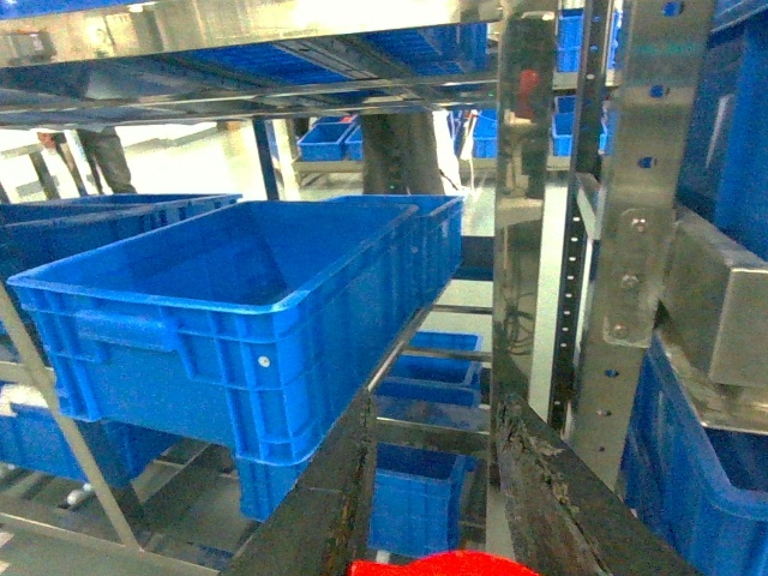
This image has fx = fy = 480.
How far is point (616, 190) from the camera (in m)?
0.384
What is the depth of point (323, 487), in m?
0.071
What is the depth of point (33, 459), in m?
1.049
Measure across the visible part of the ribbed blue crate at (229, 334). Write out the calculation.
Physical span ≈ 43.0 cm
Edge pixels: (40, 334), (396, 334)
Span in pixels = 396 - 40 = 356 px
